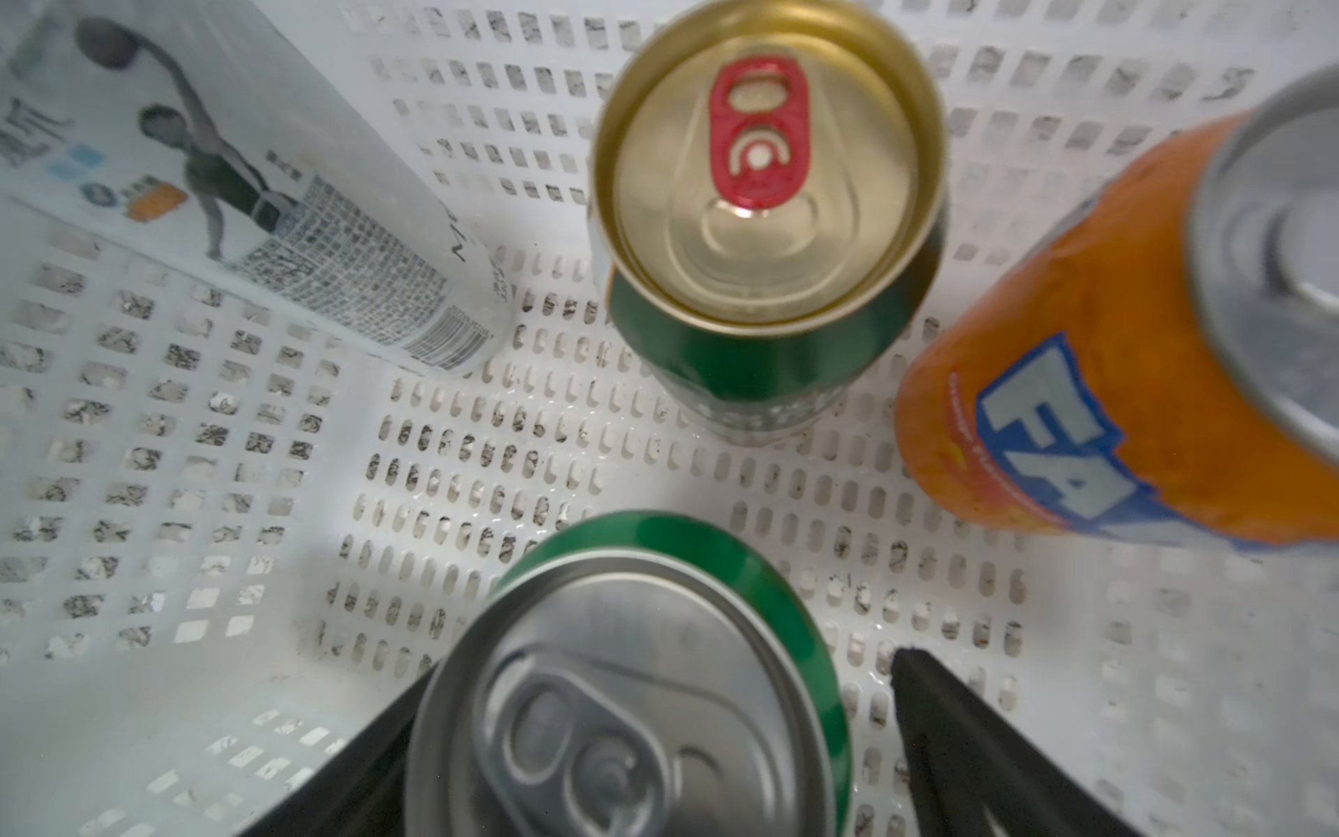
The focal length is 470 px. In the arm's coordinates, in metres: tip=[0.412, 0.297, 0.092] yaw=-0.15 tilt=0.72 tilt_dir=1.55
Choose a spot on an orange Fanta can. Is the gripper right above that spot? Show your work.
Orange Fanta can: at (1072, 406)
Where the gripper would land: (698, 626)
Offset right in the picture ~ 0.071 m
Offset up in the picture ~ 0.048 m
Picture right, in the arm's axes = (cos(yaw), sin(yaw)) = (cos(-0.15), sin(-0.15)) = (0.989, -0.149)
Picture up, in the arm's axes = (-sin(yaw), cos(yaw)) = (0.149, 0.989)
Move = offset right * picture right + offset up * picture up = 0.071 * (0.989, -0.149) + 0.048 * (0.149, 0.989) = (0.077, 0.037) m
New position = tip + move = (0.412, 0.297) + (0.077, 0.037) = (0.489, 0.334) m
Distance to move = sqrt(0.077**2 + 0.037**2) = 0.085 m
Lined up (within 0.02 m)? 0.085 >= 0.02, so no
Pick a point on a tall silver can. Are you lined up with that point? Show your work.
Tall silver can: at (254, 197)
Where the gripper would land: (698, 626)
Offset right in the picture ~ -0.078 m
Offset up in the picture ~ 0.086 m
Picture right, in the arm's axes = (cos(yaw), sin(yaw)) = (cos(-0.15), sin(-0.15)) = (0.989, -0.149)
Picture up, in the arm's axes = (-sin(yaw), cos(yaw)) = (0.149, 0.989)
Move = offset right * picture right + offset up * picture up = -0.078 * (0.989, -0.149) + 0.086 * (0.149, 0.989) = (-0.064, 0.097) m
New position = tip + move = (0.412, 0.297) + (-0.064, 0.097) = (0.348, 0.394) m
Distance to move = sqrt((-0.064)**2 + 0.097**2) = 0.116 m
Lined up (within 0.02 m)? 0.116 >= 0.02, so no
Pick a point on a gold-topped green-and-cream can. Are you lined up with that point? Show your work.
Gold-topped green-and-cream can: at (768, 159)
Where the gripper would land: (698, 626)
Offset right in the picture ~ 0.019 m
Offset up in the picture ~ 0.075 m
Picture right, in the arm's axes = (cos(yaw), sin(yaw)) = (cos(-0.15), sin(-0.15)) = (0.989, -0.149)
Picture up, in the arm's axes = (-sin(yaw), cos(yaw)) = (0.149, 0.989)
Move = offset right * picture right + offset up * picture up = 0.019 * (0.989, -0.149) + 0.075 * (0.149, 0.989) = (0.030, 0.071) m
New position = tip + move = (0.412, 0.297) + (0.030, 0.071) = (0.442, 0.368) m
Distance to move = sqrt(0.030**2 + 0.071**2) = 0.077 m
Lined up (within 0.02 m)? 0.077 >= 0.02, so no
